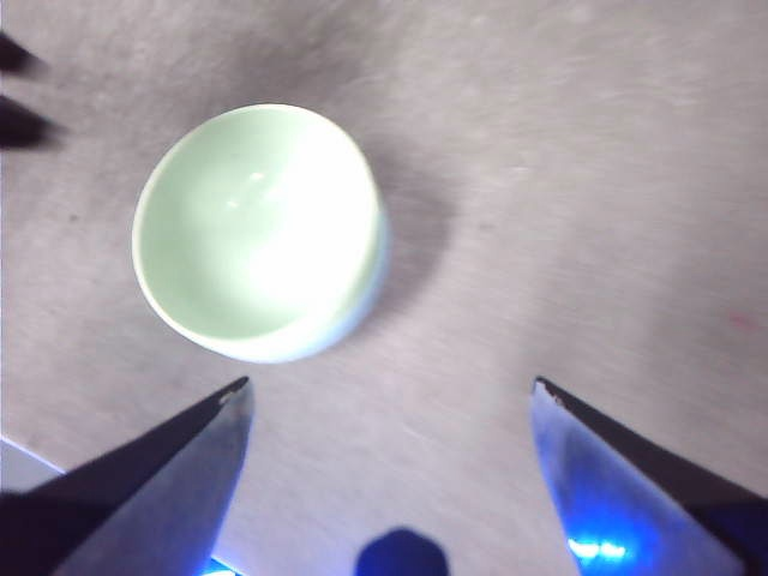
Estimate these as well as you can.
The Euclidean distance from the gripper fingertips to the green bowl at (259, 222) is 0.26 meters.
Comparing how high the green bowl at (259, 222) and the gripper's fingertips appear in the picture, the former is higher.
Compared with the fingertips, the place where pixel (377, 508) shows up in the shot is lower.
